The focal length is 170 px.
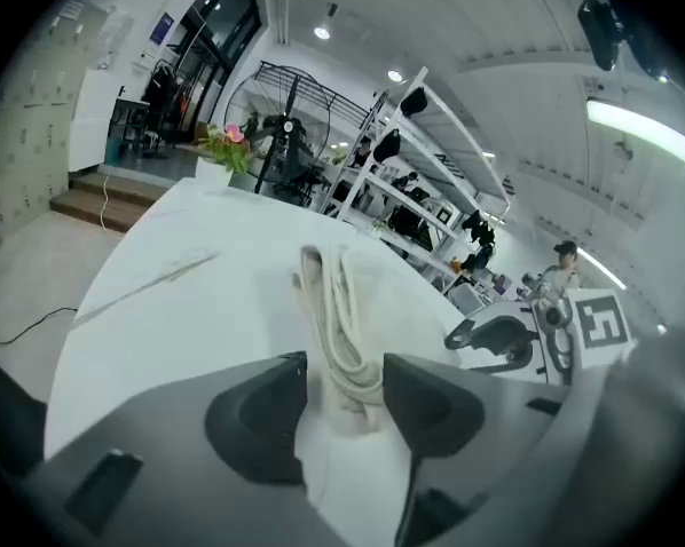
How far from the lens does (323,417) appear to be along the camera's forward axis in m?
0.102

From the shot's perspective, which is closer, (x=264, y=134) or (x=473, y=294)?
(x=264, y=134)

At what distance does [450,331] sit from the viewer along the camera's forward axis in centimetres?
32.2

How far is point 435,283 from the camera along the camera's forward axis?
2.919m

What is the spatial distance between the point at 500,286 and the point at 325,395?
3.612 m

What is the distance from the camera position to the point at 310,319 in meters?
0.174

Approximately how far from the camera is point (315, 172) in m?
2.339

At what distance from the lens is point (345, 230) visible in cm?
56.7

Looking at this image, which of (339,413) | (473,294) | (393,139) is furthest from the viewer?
(473,294)

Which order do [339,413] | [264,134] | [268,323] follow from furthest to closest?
[264,134] → [268,323] → [339,413]

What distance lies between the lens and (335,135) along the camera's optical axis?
5308 mm

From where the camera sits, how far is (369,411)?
114 millimetres

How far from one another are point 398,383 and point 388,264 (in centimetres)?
43.1

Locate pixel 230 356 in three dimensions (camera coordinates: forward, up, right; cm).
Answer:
(10.8, -6.2, -8.3)

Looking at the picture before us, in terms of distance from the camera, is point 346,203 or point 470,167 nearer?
point 346,203

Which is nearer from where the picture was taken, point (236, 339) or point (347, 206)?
point (236, 339)

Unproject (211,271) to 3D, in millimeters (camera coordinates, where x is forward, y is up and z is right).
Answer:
(161, 2, -141)

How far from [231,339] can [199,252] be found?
0.124m

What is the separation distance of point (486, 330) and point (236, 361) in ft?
0.782

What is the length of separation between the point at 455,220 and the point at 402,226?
85.4cm

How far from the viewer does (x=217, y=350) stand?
0.346ft

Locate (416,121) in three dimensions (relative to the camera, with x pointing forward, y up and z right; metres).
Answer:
(1.381, 1.602, 0.775)

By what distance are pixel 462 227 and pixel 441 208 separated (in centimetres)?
32.3
